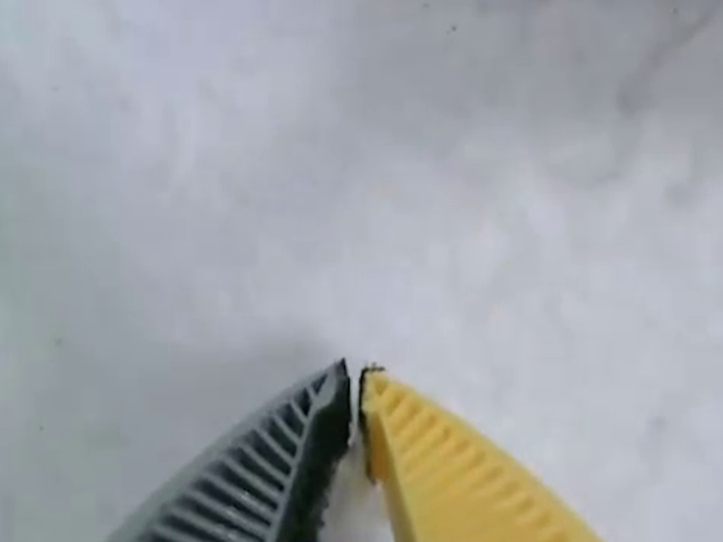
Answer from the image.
(1) Is point (518,187) more distant from the camera than 14 in? Return a boolean.
Solution: false
(2) Depth-wise, which is further back, point (409,442) or point (207,419)?
Solution: point (207,419)
(3) What's the depth of point (235,168) in this frame, in inches?
Solution: 6.3 in
(4) How far is point (10,153) from where the picture was taken, in inches?
Solution: 6.8 in
(5) Which of point (298,521) and point (437,188) is at the front, depth-wise?
Solution: point (298,521)
(6) how far is point (235,168) from point (409,442) in real life
(Unit: inches)
Solution: 3.1 in
(7) What's the spatial distance between point (437,188) and point (518,187), in inches?
Solution: 0.7 in
(8) How far is it from point (10,153) over to point (207,419), in inches?
Solution: 3.2 in
